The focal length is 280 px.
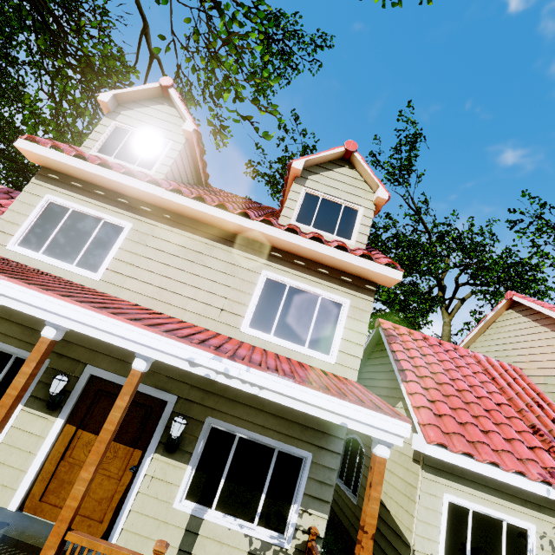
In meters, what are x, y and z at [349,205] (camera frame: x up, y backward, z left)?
(1.77, -6.85, -1.77)

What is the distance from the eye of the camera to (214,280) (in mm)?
5820

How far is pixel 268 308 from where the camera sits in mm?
5812

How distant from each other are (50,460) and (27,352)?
1890 mm

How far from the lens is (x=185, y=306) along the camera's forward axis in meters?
5.58

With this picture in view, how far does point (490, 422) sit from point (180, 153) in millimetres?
9914

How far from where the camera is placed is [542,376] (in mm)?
9102

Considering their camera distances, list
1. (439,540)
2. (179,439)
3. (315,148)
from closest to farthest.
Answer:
1. (179,439)
2. (439,540)
3. (315,148)

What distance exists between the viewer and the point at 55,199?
6.05 meters

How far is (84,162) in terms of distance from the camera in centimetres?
587

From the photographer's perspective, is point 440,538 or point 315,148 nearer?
point 440,538

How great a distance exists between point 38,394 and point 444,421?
8123 millimetres

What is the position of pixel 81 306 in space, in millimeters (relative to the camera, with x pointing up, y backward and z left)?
(-360, -3439, 2424)

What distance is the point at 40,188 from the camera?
6102mm

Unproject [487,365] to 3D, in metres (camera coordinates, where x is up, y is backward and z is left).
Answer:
(-2.94, -9.27, -7.02)

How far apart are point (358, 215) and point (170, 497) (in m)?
6.71

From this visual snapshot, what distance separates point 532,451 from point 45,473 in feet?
32.1

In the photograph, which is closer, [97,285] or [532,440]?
[97,285]

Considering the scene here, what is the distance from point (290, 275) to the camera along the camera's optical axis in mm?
6055

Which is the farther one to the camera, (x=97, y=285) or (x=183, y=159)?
(x=183, y=159)

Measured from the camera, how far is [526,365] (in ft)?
31.9

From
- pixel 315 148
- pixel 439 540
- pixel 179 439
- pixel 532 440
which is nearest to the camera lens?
pixel 179 439

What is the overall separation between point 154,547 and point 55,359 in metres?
3.72
